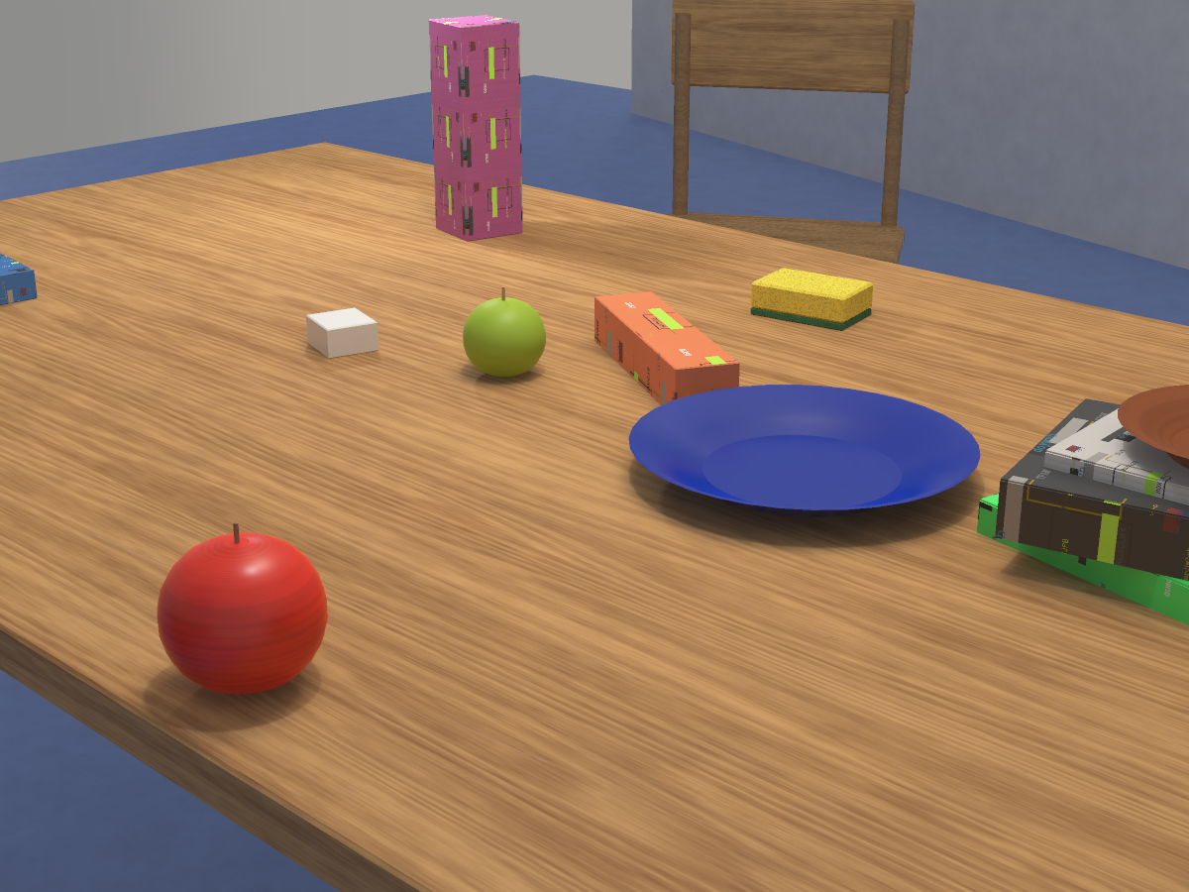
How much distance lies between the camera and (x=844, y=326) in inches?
54.52

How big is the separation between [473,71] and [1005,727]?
98.2 cm

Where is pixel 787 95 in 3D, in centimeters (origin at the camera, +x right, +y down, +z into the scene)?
(65.4, -118.9, 582.4)

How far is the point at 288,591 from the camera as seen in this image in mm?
806

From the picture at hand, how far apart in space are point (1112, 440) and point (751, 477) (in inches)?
8.88

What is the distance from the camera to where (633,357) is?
49.93 inches

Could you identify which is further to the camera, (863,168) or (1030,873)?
(863,168)

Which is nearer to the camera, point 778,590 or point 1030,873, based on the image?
point 1030,873

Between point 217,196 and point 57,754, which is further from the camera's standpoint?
point 57,754

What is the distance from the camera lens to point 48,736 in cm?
231.2

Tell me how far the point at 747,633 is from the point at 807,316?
1.816ft

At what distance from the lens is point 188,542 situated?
3.284 feet

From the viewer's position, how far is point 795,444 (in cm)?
113.7

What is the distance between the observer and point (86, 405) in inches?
48.06

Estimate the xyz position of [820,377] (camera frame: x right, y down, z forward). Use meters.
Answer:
(0.169, -0.051, 1.278)

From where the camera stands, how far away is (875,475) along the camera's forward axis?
1086 mm

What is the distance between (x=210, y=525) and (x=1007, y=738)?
48.7 centimetres

